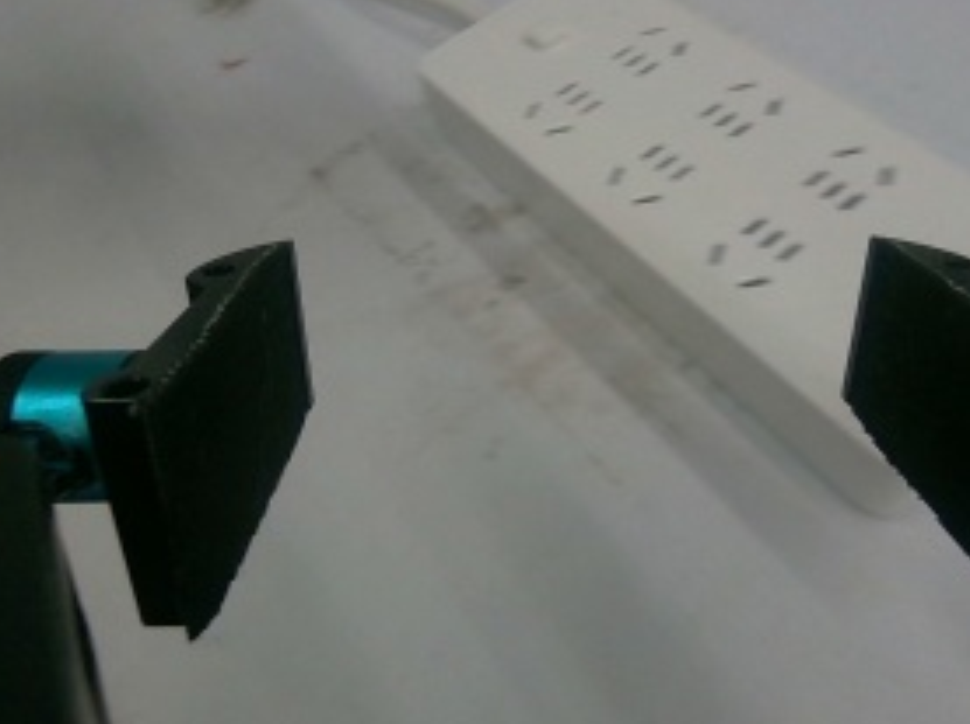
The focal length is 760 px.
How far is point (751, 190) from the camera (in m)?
0.222
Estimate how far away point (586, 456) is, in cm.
21.7
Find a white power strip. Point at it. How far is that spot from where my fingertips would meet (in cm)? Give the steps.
Where the fingertips would meet: at (577, 372), depth ≈ 11.2 cm
White power strip: at (705, 176), depth ≈ 22.7 cm
Ahead = object depth - fingertip depth = 22.7 - 11.2 = 11.5 cm
Right of the fingertips ≈ 4.7 cm
Down from the fingertips ≈ -5.2 cm
Straight-line distance = sqrt(ahead^2 + right^2 + down^2) = sqrt(11.5^2 + 4.7^2 + (-5.2)^2) = 13.5 cm
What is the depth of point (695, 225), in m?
0.218
